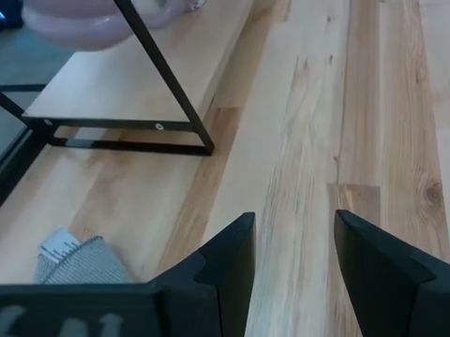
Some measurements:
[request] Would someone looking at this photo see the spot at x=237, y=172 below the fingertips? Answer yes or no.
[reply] No.
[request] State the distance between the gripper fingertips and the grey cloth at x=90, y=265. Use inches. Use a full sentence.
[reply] The Euclidean distance from the gripper fingertips to the grey cloth at x=90, y=265 is 6.9 inches.
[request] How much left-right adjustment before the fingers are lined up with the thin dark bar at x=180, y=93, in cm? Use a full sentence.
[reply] The lateral move that lines the hand up with the thin dark bar at x=180, y=93 is 7.4 centimeters to the left.
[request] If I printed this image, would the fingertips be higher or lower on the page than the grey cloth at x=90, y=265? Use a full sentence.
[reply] In the image, the fingertips appear higher than the grey cloth at x=90, y=265.
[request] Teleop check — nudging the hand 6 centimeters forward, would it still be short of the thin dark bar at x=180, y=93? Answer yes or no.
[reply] Yes.
